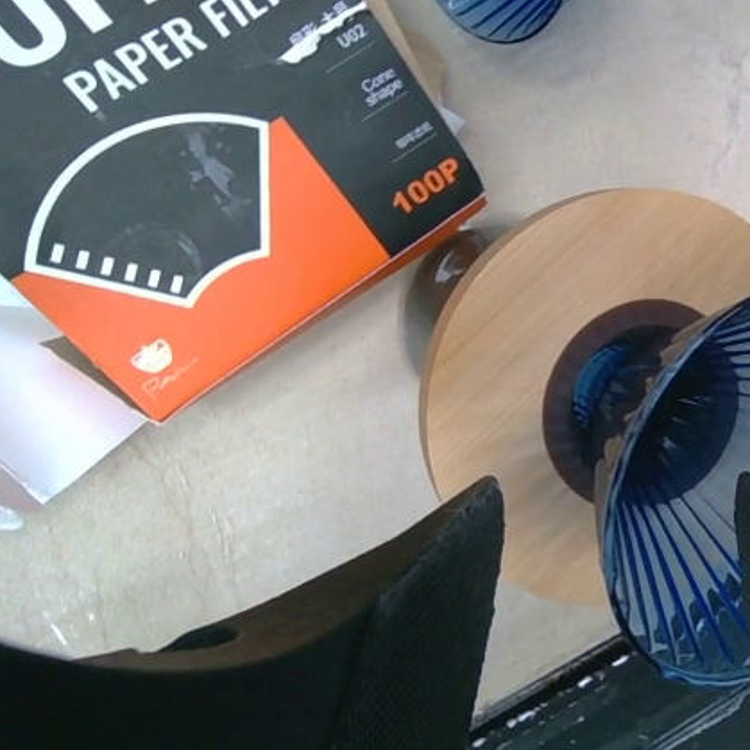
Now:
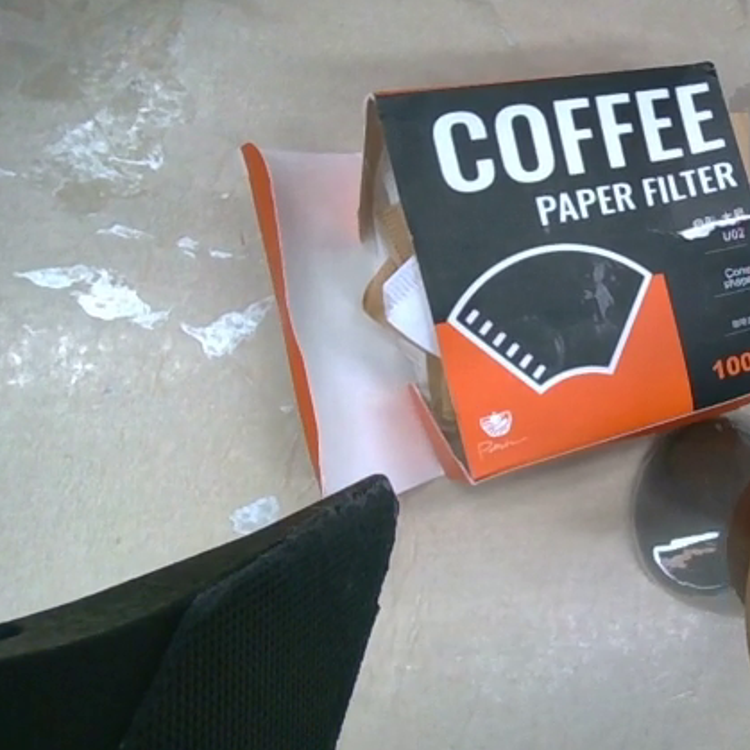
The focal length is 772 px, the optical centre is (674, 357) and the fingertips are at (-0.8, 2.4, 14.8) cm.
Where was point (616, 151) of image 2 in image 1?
out of view
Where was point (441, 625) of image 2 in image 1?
[252, 531]
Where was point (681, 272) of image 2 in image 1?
[305, 107]
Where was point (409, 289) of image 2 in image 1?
out of view
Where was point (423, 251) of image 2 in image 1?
out of view
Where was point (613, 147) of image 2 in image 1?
out of view
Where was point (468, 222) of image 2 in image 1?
out of view
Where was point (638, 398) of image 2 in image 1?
[315, 269]
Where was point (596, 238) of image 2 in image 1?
[174, 104]
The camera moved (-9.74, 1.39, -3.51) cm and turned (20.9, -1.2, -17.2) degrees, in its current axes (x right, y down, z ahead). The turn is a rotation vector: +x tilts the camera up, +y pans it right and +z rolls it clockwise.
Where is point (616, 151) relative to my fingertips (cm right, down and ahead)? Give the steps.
Same point in image 1: out of view, so can't triangulate
Estimated depth ≈ 28.4 cm
Right of the camera = (x − centre x) × depth ÷ focal length = (616 − 674) × 28.4 ÷ 772 = -2.1 cm
Down from the camera = (y − centre y) × depth ÷ focal length = (151 − 357) × 28.4 ÷ 772 = -7.6 cm
From the fingertips = (right, down, depth) − fingertips = (-2.1, -7.6, 28.4) − (-0.8, 2.4, 14.8) = (-1.3, -10.0, 13.6) cm
Between the fingers? no
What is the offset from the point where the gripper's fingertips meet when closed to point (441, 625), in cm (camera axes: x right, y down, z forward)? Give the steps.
Same point in image 1: (252, 531)
Lens distortion: small
Without the rotation = (252, 531) rotated by (-20.9, 1.2, 17.2) degrees = (138, 701)
Disparity in x = 138 − 441 = -303 px
Pixels from centre = 138 − 674 = -536 px
Depth = (focal length × move right − pixels from centre × move ahead) ÷ disparity = (772 × (-9.74) − (-536) × (-3.51)) ÷ (-303) = (-7519.28 − 1881.36) ÷ (-303) = -9400.64 ÷ (-303) = 31.0 cm
Right of the camera = (x − centre x) × depth ÷ focal length = (441 − 674) × 31.0 ÷ 772 = -9.4 cm
Down from the camera = (y − centre y) × depth ÷ focal length = (625 − 357) × 31.0 ÷ 772 = 10.8 cm
From the fingertips = (right, down, depth) − fingertips = (-9.4, 10.8, 31.0) − (-0.8, 2.4, 14.8) = (-8.6, 8.4, 16.2) cm
Between the fingers? no
